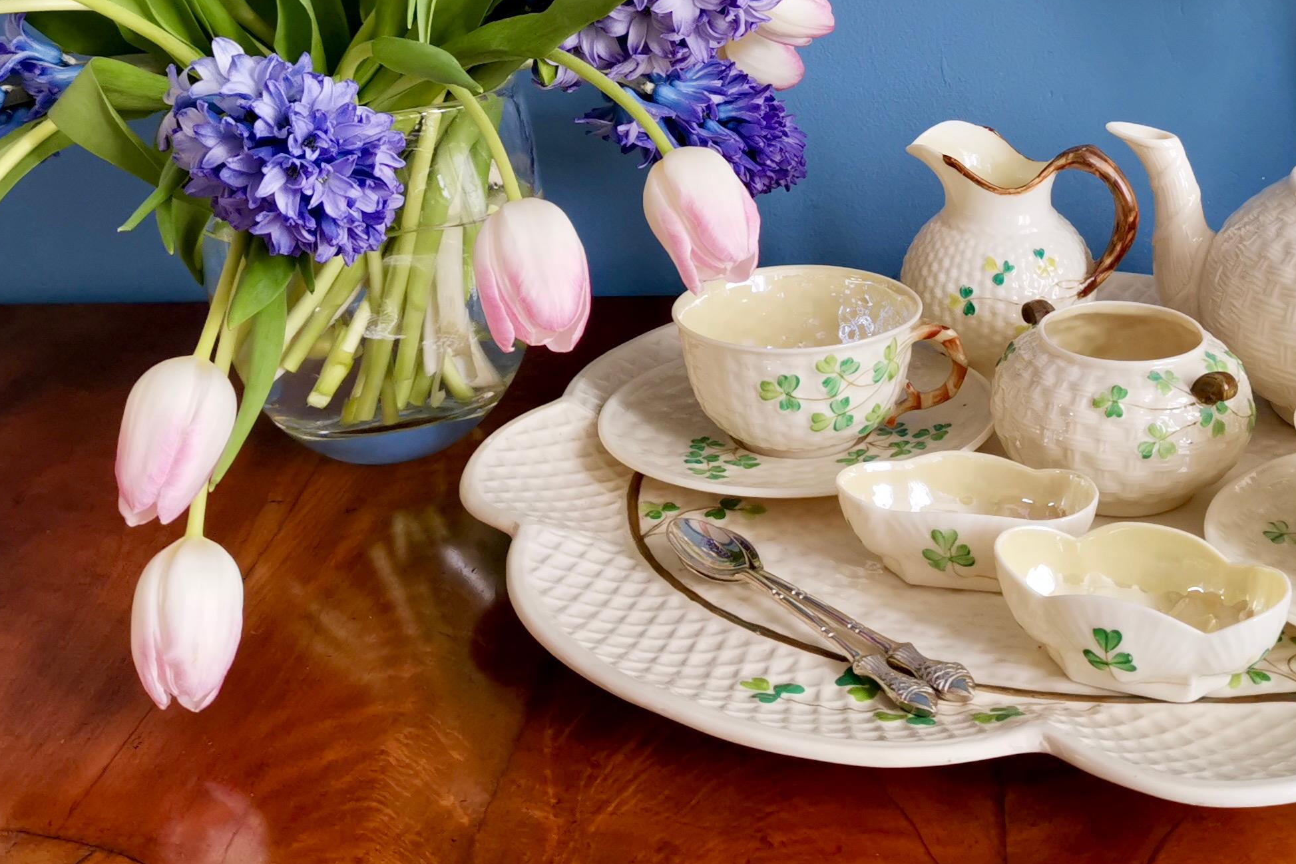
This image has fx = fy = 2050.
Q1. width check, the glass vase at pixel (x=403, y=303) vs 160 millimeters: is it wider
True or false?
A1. false

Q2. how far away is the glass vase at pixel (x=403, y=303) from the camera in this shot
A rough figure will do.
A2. 738 millimeters

